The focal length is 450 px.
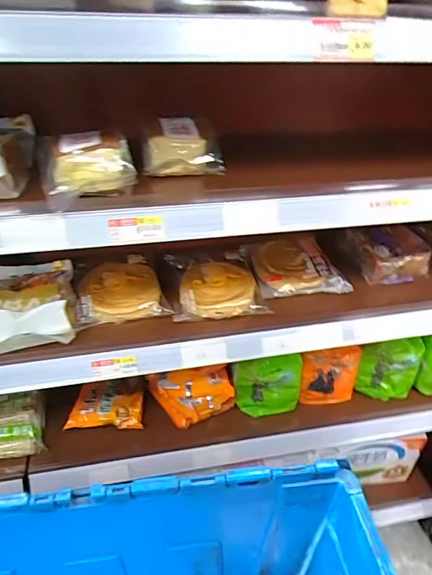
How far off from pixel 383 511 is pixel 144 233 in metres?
0.970

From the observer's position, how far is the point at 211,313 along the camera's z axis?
723 millimetres

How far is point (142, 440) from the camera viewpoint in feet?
2.806

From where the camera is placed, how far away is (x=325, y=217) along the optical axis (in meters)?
0.600

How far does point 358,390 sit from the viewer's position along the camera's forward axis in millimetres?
975

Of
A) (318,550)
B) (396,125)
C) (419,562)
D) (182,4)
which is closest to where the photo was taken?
(182,4)

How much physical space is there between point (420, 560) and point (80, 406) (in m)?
0.974

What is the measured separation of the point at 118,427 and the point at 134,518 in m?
0.385

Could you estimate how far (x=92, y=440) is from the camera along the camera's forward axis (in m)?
0.849

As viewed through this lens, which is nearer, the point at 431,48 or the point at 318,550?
the point at 431,48

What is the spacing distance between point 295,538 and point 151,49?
57.5cm

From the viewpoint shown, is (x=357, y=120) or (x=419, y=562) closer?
(x=357, y=120)

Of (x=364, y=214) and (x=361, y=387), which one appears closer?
(x=364, y=214)

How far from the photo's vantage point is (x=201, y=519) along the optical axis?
51.2 centimetres

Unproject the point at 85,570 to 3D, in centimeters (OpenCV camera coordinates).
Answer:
(-15.1, 32.7, 52.6)

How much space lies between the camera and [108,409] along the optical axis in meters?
0.880

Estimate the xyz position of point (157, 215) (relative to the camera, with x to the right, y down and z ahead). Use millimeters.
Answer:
(-70, -87, 548)

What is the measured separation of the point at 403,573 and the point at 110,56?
132.9cm

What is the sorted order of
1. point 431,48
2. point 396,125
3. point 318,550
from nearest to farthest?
point 431,48 → point 318,550 → point 396,125

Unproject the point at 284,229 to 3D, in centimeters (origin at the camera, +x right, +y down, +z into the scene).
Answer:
(8.9, -7.6, 59.1)

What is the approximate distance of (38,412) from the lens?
851mm

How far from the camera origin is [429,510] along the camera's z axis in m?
1.115

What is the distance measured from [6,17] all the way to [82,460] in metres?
0.702
